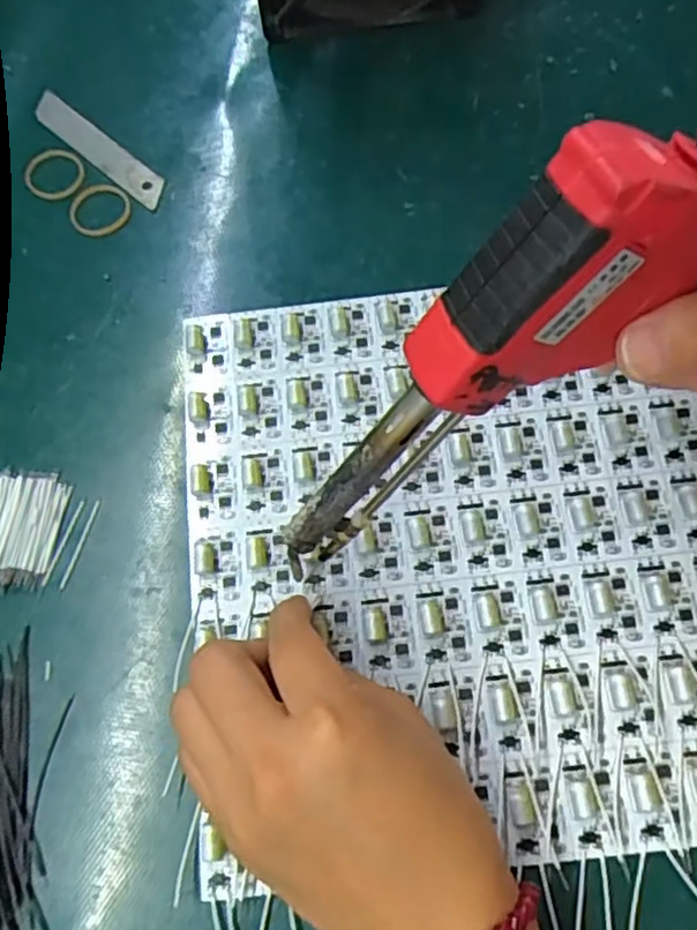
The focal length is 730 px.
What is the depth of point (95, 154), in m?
0.383
